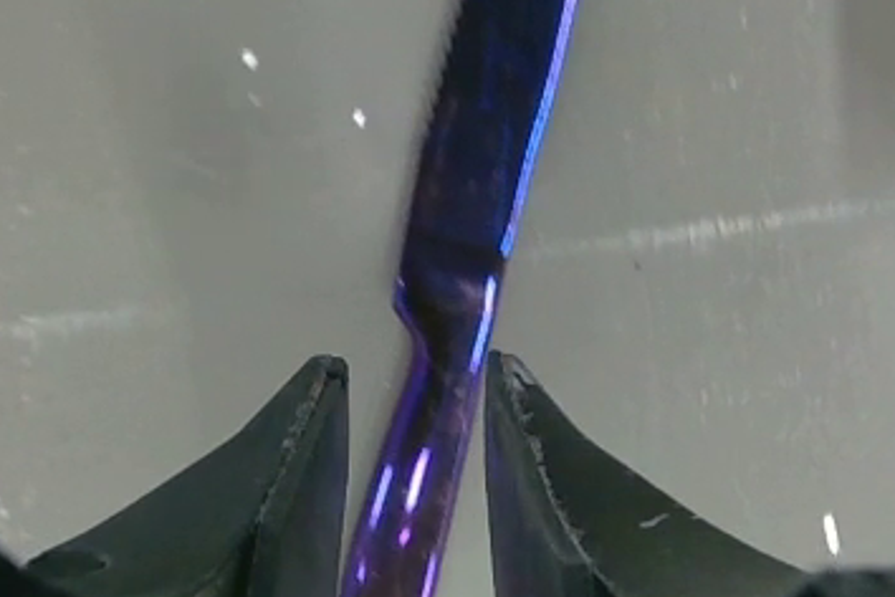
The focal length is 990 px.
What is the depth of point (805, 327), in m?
0.184
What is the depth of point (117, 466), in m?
0.183
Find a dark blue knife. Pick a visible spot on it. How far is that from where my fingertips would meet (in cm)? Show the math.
Where the fingertips would meet: at (410, 379), depth: about 14.9 cm
Dark blue knife: at (511, 24), depth: about 16.8 cm
Forward = object depth - fingertip depth = 16.8 - 14.9 = 1.9 cm
Right of the fingertips: about 1.7 cm
Down from the fingertips: about -5.8 cm
Total distance = sqrt(forward^2 + right^2 + down^2) = sqrt(1.9^2 + 1.7^2 + (-5.8)^2) = 6.3 cm
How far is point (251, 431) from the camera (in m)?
0.111
